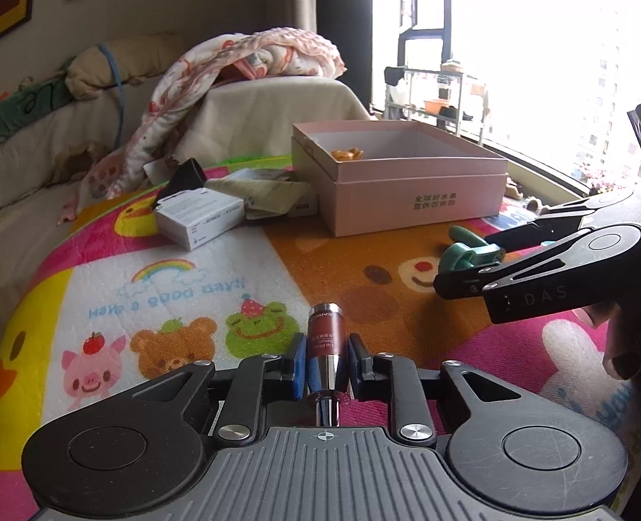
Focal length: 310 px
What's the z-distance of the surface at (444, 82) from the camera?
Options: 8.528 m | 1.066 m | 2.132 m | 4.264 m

2.132 m

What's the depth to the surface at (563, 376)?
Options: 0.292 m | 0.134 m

0.134 m

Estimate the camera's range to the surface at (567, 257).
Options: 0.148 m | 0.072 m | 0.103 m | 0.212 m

0.103 m

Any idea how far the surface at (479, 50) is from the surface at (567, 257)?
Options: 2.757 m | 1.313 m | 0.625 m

2.757 m

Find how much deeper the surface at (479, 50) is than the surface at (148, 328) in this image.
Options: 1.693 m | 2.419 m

1.693 m

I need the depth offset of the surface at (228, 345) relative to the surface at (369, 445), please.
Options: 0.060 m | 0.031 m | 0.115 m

0.115 m

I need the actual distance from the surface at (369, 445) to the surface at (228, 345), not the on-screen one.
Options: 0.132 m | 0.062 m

0.132 m

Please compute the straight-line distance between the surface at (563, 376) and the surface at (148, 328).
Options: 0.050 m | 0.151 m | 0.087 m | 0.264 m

0.264 m

